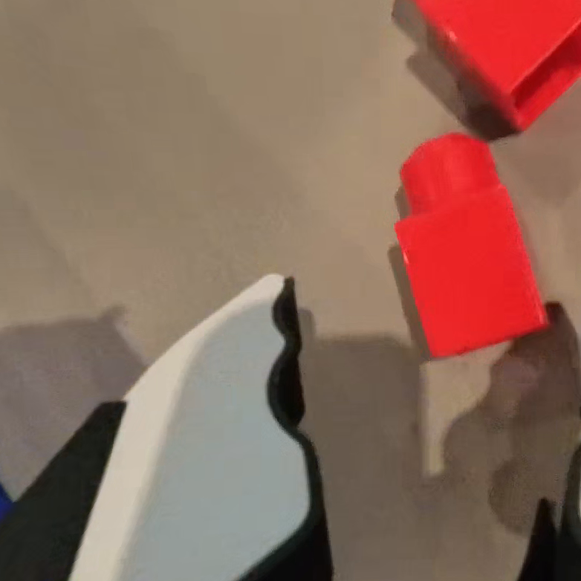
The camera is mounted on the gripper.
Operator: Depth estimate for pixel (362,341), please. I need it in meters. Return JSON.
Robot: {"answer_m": 0.194}
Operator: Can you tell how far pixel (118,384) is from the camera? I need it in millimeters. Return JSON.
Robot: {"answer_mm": 238}
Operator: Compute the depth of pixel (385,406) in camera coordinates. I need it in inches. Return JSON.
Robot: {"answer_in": 7.4}
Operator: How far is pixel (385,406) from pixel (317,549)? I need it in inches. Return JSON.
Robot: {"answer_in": 4.7}
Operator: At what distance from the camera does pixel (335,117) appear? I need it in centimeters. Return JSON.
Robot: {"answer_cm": 20.4}
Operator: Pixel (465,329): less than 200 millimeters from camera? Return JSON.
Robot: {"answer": true}
